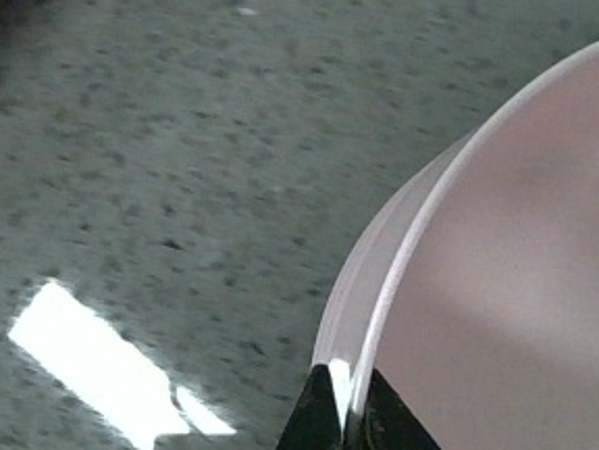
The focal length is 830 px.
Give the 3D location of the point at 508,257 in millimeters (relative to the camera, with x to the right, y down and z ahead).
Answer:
(39, 6, 157)

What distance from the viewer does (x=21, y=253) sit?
0.594 feet

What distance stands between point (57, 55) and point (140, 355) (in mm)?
70

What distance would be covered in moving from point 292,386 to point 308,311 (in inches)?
0.63

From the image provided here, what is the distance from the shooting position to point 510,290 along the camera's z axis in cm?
15.9

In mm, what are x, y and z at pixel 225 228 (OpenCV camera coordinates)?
(-16, 1, 179)

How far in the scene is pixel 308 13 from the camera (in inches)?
7.18

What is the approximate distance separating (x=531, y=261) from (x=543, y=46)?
51 millimetres

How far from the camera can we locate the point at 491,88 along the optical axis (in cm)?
17.9

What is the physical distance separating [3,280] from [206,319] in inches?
1.83

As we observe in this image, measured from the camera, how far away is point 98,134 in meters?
0.183

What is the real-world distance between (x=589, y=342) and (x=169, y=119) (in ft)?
0.322

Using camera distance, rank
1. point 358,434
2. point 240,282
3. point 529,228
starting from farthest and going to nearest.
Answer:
1. point 240,282
2. point 529,228
3. point 358,434

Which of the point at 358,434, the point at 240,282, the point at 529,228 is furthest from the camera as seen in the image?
the point at 240,282

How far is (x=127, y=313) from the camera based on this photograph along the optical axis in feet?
0.586

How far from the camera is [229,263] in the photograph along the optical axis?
0.179m

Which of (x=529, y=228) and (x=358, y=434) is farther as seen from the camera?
(x=529, y=228)

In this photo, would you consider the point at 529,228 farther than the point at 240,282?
No

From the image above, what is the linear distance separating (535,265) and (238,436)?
7.0 centimetres

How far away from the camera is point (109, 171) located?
182mm

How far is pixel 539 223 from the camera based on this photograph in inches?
6.19

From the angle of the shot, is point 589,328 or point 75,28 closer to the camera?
point 589,328

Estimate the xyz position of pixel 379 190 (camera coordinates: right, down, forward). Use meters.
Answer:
(0.017, -0.007, 0.178)
